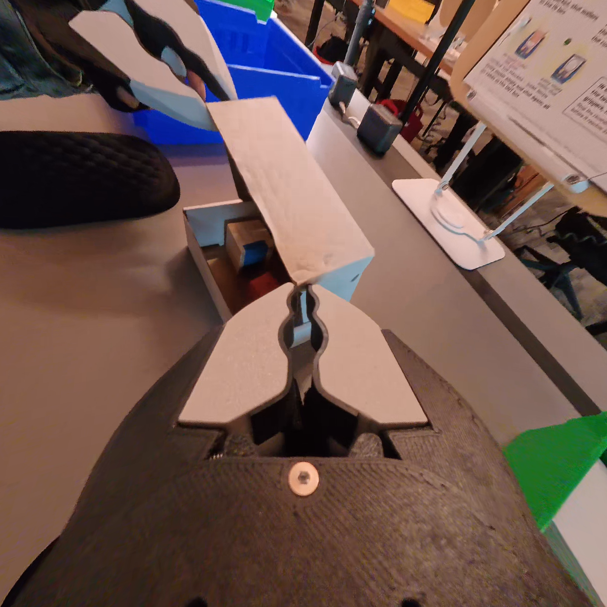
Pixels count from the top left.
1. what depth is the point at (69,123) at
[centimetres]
32 cm.
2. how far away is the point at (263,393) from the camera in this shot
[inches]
3 in.
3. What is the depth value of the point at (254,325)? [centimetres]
10 cm.
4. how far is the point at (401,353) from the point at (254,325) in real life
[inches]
2 in.
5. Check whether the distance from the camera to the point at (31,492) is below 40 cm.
Yes.
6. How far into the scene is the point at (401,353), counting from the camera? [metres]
0.08 m.
